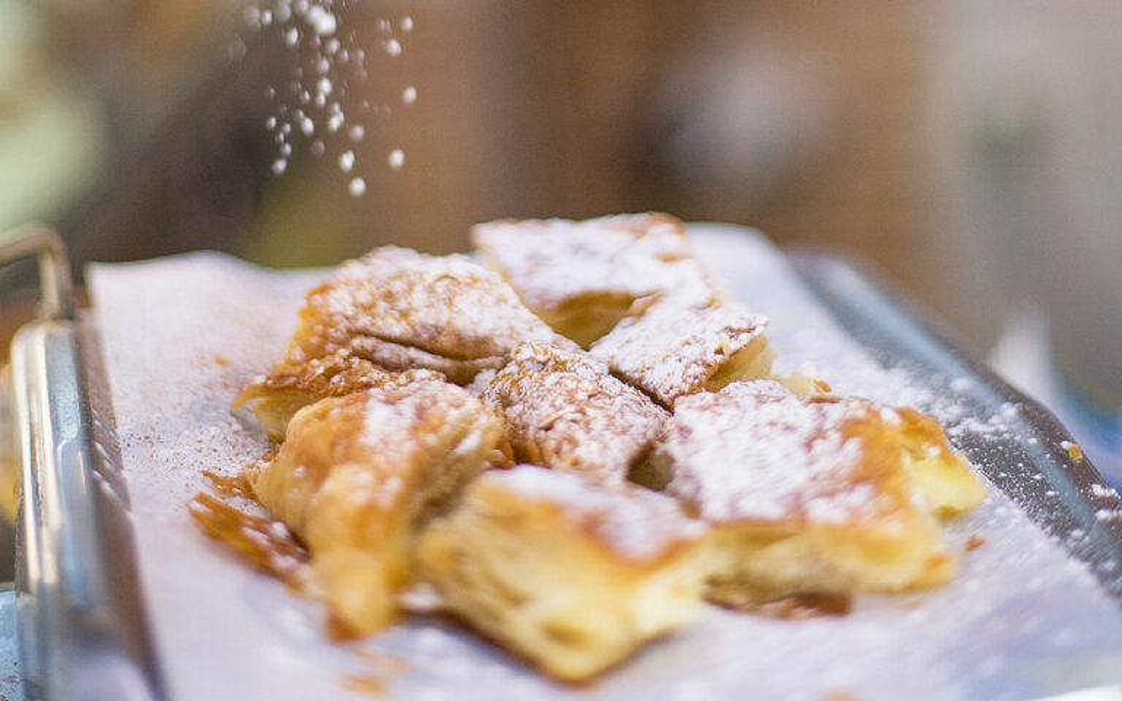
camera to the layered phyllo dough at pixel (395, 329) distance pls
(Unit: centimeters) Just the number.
38.7

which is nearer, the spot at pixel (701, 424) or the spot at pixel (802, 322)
spot at pixel (701, 424)

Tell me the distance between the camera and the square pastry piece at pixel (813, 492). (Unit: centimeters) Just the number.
31.8

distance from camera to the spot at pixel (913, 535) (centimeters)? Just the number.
31.2

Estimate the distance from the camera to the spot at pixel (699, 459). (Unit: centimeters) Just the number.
32.9

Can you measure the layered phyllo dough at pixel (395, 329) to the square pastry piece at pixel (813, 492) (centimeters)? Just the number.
12.1

